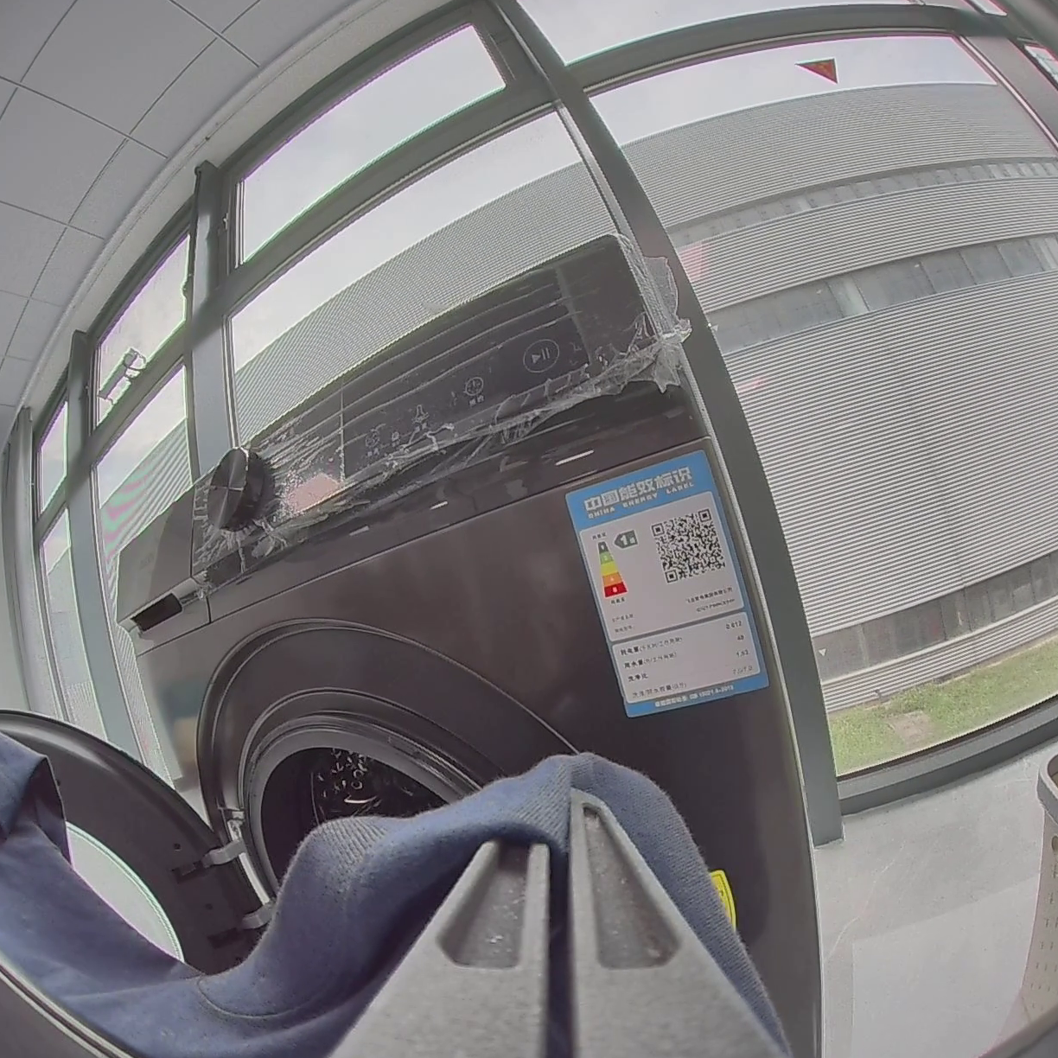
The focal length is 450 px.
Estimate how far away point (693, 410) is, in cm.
19.4
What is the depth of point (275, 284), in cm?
128.9
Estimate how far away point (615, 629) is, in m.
0.206
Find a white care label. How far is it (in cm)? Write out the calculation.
Position in the image: (669, 592)
Edges: (635, 472), (700, 701)
Span in the image = sqrt((700 - 635)^2 + (701 - 472)^2) = 238 px
True span ≈ 10.9 cm
Depth = focal length * true span / span in the image = 450 * 10.9 / 238 = 20.6 cm
